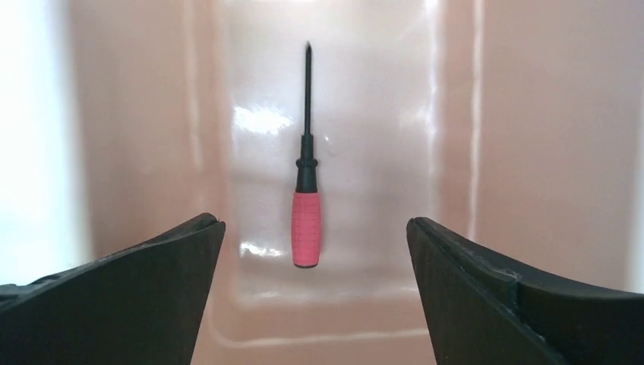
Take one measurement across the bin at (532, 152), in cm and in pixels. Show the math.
Actual size ≈ 32.1 cm
Opposite edges: (86, 182), (635, 182)
Size in pixels = 635 − 86 = 549 px
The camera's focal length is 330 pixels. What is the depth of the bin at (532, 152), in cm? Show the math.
Depth = focal length × actual size / size in pixels = 330 × 32.1 / 549 = 19.3 cm
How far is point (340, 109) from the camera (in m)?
0.242
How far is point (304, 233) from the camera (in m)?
0.237
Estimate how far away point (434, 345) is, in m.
0.118
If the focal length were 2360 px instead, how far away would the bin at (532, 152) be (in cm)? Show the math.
Depth = focal length × actual size / size in pixels = 2360 × 32.1 / 549 = 138.0 cm
